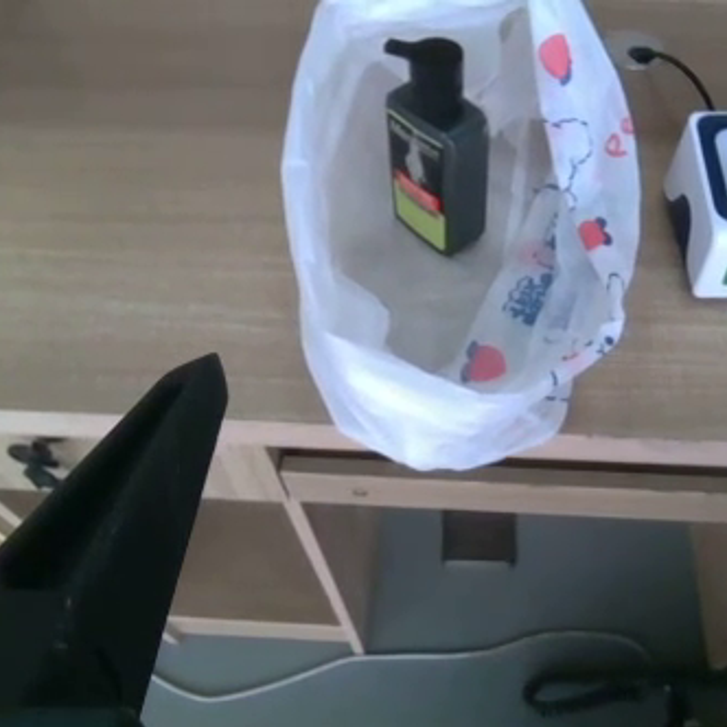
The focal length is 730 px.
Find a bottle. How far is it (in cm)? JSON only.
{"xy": [439, 128], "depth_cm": 42.3}
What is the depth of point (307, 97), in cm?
41.6
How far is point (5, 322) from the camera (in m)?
0.472
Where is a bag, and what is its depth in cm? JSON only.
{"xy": [452, 340], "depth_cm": 45.8}
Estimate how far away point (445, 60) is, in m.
0.403
